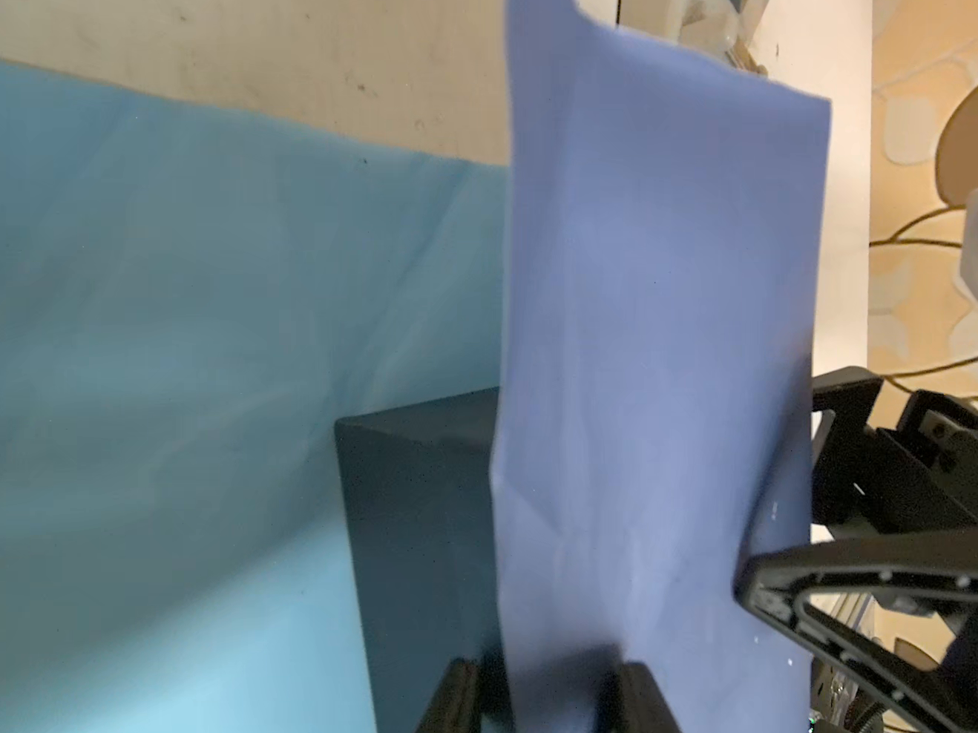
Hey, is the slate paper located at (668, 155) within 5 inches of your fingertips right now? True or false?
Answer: True
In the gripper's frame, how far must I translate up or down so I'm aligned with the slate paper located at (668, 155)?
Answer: Up by 3.4 inches
